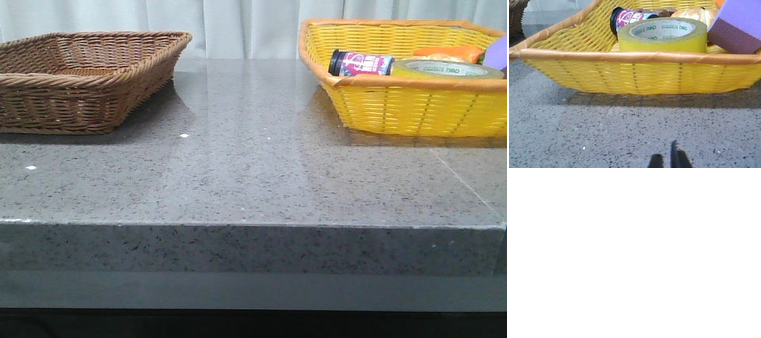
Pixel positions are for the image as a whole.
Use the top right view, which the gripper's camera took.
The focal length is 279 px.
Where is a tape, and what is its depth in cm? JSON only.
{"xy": [663, 34], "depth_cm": 39.1}
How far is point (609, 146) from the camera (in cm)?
24.6
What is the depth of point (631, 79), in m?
0.29
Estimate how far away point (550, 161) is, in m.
0.23
